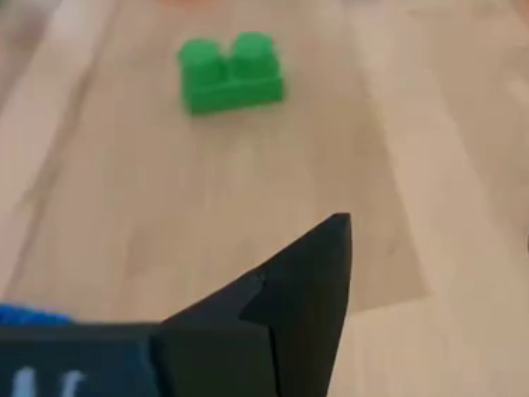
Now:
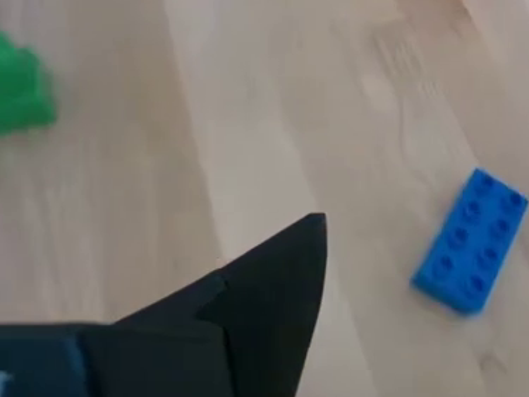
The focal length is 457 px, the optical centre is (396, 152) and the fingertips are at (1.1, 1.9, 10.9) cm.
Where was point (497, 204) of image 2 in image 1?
out of view
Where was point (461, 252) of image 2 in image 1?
out of view
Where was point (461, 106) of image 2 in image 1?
out of view
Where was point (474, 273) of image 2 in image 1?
out of view
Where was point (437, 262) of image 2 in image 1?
out of view
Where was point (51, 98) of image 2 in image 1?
[283, 86]
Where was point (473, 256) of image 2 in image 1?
out of view
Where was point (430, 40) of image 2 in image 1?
out of view
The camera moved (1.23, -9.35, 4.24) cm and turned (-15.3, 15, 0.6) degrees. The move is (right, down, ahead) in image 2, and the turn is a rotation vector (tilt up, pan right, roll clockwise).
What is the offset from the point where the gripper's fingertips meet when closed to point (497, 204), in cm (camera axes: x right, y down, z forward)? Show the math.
Same point in image 1: out of view, so can't triangulate
Estimated depth ≈ 22.3 cm
Right of the camera = (x - centre x) · depth / focal length = (497 - 396) · 22.3 / 457 = 4.9 cm
Down from the camera = (y - centre y) · depth / focal length = (204 - 152) · 22.3 / 457 = 2.5 cm
From the fingertips = (right, down, depth) - fingertips = (4.9, 2.5, 22.3) - (1.1, 1.9, 10.9) = (3.8, 0.6, 11.4) cm
Between the fingers? no
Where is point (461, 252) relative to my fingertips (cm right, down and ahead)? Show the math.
Same point in image 1: out of view, so can't triangulate
Estimated depth ≈ 20.7 cm
Right of the camera = (x - centre x) · depth / focal length = (461 - 396) · 20.7 / 457 = 2.9 cm
Down from the camera = (y - centre y) · depth / focal length = (252 - 152) · 20.7 / 457 = 4.5 cm
From the fingertips = (right, down, depth) - fingertips = (2.9, 4.5, 20.7) - (1.1, 1.9, 10.9) = (1.8, 2.6, 9.8) cm
Between the fingers? no
